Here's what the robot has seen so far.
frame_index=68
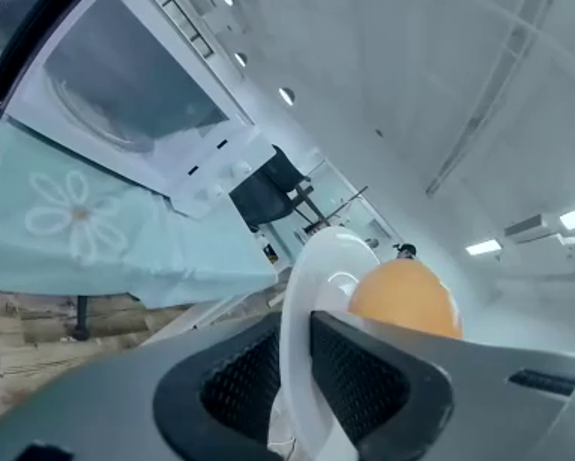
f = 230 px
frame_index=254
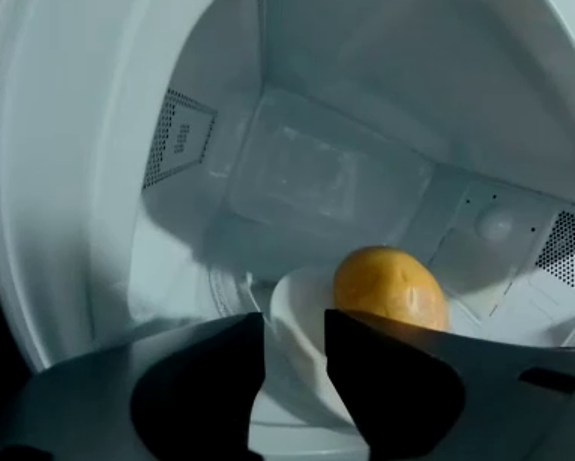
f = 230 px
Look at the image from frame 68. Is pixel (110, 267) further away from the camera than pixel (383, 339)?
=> yep
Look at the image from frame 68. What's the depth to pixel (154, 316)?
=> about 108.0 cm
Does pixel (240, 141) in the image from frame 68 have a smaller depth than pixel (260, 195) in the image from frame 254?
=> nope
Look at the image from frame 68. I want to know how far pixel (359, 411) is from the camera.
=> about 7.9 cm
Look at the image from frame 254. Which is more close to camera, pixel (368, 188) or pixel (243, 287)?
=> pixel (243, 287)
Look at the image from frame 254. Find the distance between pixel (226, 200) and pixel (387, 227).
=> about 24.5 cm
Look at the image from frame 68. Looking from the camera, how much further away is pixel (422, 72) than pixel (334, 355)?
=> about 229.7 cm
